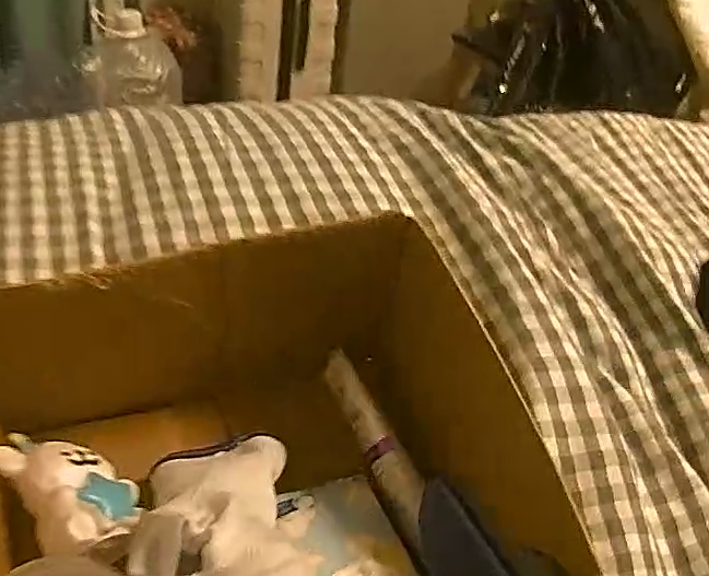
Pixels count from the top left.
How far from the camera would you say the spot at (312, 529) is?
11.1 inches
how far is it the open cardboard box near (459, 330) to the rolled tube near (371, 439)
2.9 inches
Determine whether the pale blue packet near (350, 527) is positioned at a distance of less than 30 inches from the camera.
yes
